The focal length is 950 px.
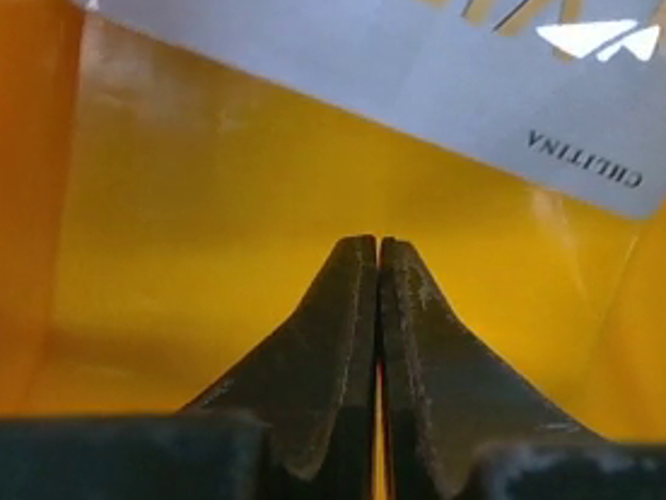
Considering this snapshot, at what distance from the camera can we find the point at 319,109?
5.91 inches

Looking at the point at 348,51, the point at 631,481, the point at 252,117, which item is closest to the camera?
the point at 631,481

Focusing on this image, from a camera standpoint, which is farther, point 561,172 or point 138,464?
point 561,172

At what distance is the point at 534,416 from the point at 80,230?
0.329 ft

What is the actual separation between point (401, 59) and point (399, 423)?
0.179ft

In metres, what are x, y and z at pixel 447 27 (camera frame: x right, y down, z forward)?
(0.014, -0.028, 0.117)

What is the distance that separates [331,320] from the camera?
0.11 m

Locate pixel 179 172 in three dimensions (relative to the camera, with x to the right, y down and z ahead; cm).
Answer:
(-2.5, -1.3, 15.7)

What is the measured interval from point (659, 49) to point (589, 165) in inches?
0.72

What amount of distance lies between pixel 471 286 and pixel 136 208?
0.195 feet

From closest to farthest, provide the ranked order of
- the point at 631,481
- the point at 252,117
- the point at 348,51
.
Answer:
the point at 631,481, the point at 348,51, the point at 252,117

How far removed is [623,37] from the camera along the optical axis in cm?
11.8

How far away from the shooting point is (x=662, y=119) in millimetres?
125

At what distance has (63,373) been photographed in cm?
17.8

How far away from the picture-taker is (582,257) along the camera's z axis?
16.5cm

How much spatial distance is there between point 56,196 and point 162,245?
0.02m

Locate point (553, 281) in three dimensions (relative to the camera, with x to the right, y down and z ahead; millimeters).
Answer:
(39, 5, 168)

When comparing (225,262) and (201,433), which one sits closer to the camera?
(201,433)

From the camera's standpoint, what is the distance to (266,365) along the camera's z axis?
95 mm

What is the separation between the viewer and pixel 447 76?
0.396ft

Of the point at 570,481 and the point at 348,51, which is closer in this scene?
the point at 570,481

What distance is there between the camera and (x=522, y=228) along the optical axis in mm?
162
